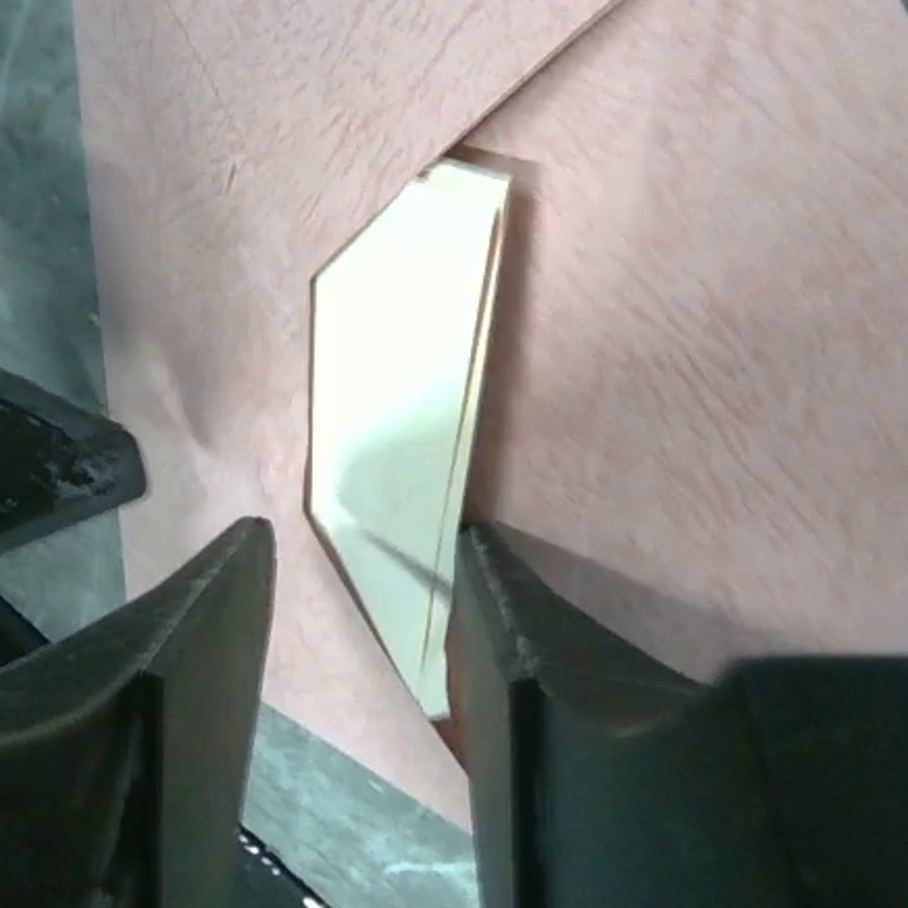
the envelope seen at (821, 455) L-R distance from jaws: 5.9 centimeters right
